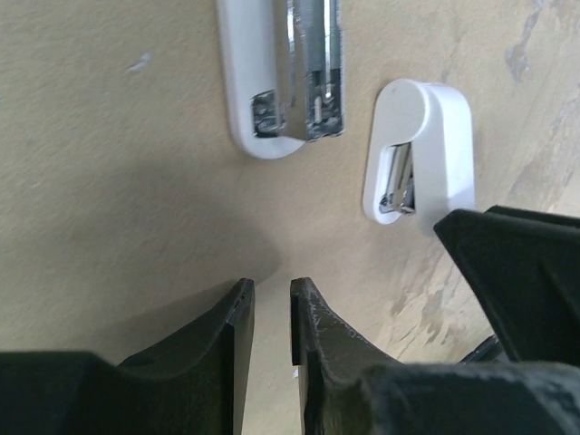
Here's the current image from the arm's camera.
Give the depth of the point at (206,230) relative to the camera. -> 133 millimetres.
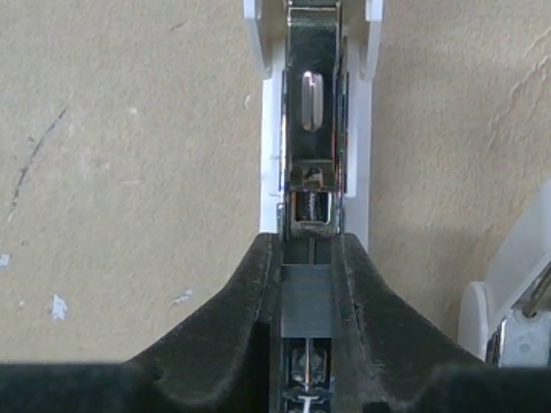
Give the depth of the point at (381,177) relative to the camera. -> 187 millimetres.
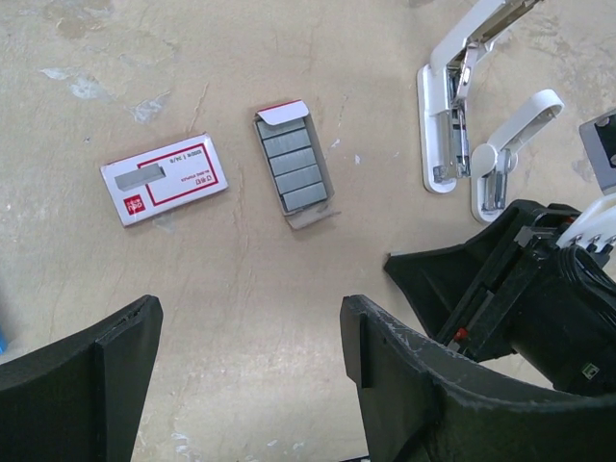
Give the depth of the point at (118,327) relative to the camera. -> 104 millimetres.
